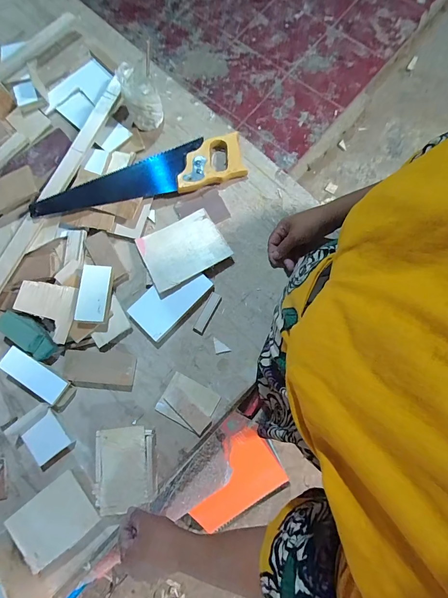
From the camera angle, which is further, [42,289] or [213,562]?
[42,289]

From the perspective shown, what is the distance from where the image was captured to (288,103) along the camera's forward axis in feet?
4.214

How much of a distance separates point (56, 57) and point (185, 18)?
989 mm

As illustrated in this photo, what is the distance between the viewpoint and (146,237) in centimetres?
57.6

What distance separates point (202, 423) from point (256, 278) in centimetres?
26.8

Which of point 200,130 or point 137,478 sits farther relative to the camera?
point 200,130

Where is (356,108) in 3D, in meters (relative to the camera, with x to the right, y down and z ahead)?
(0.569, -0.817, 1.327)

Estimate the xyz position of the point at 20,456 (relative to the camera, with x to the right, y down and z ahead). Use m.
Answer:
(-0.344, 0.266, 0.523)

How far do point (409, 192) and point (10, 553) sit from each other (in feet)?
2.232

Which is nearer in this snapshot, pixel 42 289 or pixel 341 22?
pixel 42 289

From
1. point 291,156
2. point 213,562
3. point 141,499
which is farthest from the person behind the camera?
point 291,156

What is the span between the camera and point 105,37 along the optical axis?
681 mm

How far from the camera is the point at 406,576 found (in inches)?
6.55

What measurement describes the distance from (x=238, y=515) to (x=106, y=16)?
2.131 meters

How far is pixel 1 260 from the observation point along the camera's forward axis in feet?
1.865

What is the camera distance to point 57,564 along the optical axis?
1.555ft

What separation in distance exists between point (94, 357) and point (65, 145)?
1.351ft

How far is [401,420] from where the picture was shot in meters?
0.181

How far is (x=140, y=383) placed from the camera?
54.3 cm

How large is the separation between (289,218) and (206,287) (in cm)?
18.7

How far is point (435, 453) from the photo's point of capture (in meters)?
0.160

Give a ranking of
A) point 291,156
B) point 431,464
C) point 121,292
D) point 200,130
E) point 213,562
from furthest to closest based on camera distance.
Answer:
point 291,156 > point 200,130 > point 121,292 > point 213,562 > point 431,464

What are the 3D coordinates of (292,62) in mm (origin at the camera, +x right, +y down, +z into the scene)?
(291, -1001, 1312)
